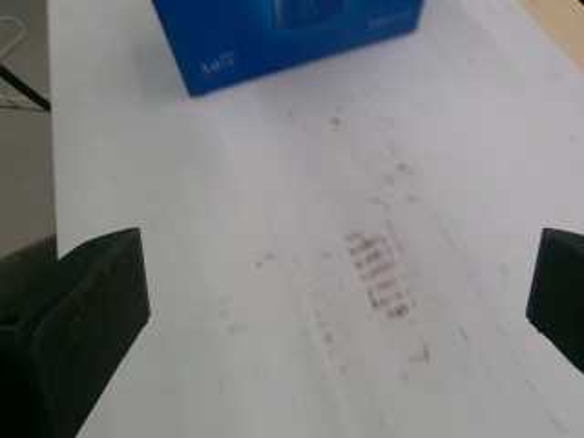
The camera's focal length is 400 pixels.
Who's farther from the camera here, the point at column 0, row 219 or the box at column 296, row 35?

It's the point at column 0, row 219.

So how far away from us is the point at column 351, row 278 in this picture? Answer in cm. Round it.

30 centimetres.

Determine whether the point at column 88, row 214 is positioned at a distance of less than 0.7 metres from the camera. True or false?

true

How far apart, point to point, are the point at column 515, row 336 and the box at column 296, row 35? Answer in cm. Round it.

Looks like 31 centimetres.

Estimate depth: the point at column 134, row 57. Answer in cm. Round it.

I'd estimate 42 centimetres.

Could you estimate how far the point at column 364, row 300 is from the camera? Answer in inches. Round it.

About 11 inches.

